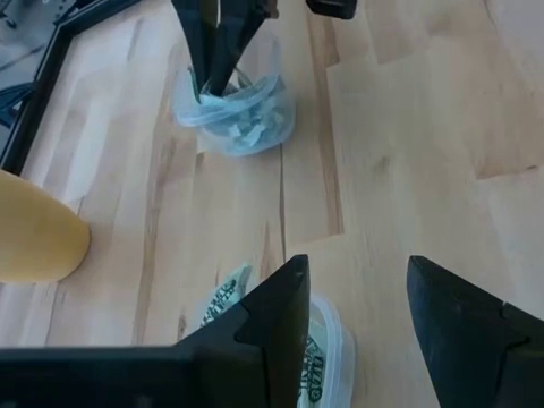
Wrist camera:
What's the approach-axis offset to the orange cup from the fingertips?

159 mm.

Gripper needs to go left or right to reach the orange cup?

Left.

